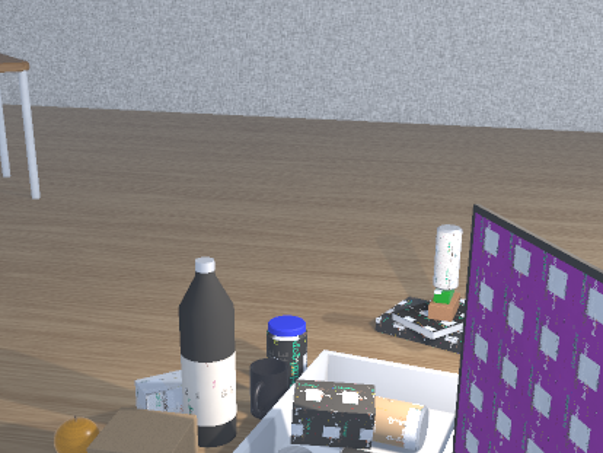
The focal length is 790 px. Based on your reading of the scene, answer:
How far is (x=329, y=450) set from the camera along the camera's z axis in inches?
50.18

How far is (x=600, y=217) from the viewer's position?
2.640 m

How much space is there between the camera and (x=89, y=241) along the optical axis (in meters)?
2.341

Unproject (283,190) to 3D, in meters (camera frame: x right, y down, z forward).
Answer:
(-0.066, -0.133, 2.952)

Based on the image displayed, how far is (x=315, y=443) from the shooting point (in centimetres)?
118.9

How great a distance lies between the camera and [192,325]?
1.229 m

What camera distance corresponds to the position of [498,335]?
0.948 meters

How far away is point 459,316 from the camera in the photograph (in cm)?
169.8

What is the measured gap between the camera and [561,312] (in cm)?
81.8

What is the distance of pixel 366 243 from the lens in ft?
7.677
